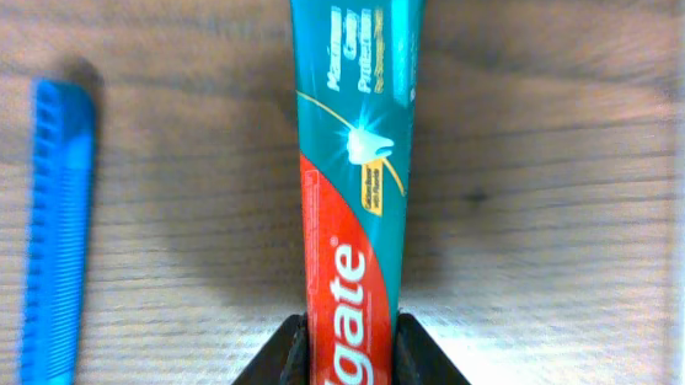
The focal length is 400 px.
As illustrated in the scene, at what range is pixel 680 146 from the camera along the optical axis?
98 millimetres

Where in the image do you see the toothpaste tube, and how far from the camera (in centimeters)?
(352, 156), 7.1 centimeters

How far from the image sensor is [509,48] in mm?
96

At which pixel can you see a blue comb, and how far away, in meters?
(57, 242), 0.098 meters

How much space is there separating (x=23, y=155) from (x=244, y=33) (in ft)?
0.222

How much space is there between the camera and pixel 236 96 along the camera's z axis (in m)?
0.101

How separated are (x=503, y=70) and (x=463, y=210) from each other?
36 mm

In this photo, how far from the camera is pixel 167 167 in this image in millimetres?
104

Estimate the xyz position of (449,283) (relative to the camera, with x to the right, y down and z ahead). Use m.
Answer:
(0.028, 0.024, 0.106)

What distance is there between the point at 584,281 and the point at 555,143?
0.123 ft

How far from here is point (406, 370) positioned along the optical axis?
0.068 metres

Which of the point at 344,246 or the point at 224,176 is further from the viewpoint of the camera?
the point at 224,176

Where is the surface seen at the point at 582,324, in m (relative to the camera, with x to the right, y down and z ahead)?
(0.064, 0.035, 0.106)

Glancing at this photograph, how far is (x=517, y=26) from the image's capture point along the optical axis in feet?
0.312

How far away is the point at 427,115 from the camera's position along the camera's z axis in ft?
0.326

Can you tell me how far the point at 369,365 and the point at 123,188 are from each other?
78mm

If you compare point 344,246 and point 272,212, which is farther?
point 272,212

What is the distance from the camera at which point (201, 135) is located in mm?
103
